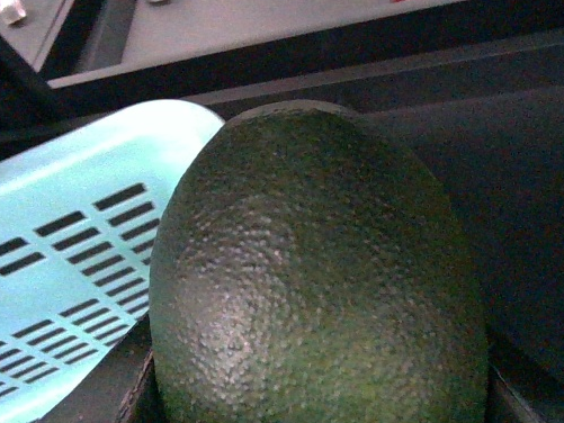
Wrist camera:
> Tell me how far into the scene the avocado at pixel [316, 297] sits, measured from the camera.
2 in
> What's the z-distance of the point at [110, 300] from the camera?
11 in
> Am I right that the point at [275, 225] is closer to the camera than the point at [460, 129], or not? (yes/no)
yes
> How much is the distance from the point at [448, 215] to the point at [460, 129]?
22 in
